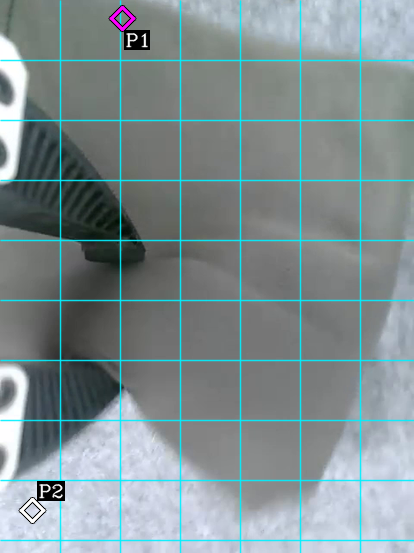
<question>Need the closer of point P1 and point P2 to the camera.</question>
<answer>point P1</answer>
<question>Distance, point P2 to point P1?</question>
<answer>0.25 m</answer>
